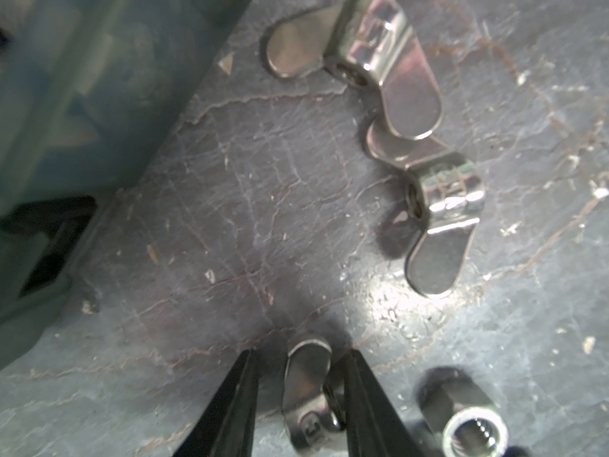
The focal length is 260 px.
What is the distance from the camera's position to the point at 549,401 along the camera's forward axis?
105mm

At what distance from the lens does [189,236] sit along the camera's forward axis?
0.294 ft

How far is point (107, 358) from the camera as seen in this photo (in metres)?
0.10

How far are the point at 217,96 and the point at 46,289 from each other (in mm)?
73

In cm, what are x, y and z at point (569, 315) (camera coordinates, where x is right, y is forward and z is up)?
(10.1, 10.0, -3.1)

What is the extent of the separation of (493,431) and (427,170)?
0.294ft

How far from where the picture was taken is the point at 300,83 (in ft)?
0.27

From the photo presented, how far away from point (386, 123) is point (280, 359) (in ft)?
0.28

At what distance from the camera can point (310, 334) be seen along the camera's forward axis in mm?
97

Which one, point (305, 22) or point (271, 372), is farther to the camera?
point (271, 372)

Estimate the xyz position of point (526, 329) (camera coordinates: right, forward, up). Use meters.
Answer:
(0.084, 0.100, -0.036)

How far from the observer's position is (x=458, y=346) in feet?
0.33

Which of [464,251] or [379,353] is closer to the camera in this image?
[464,251]

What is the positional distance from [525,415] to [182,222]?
150mm

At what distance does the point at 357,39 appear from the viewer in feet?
0.22

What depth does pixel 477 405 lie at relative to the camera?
0.09 metres

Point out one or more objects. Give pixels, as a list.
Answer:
- winged nut (310,399)
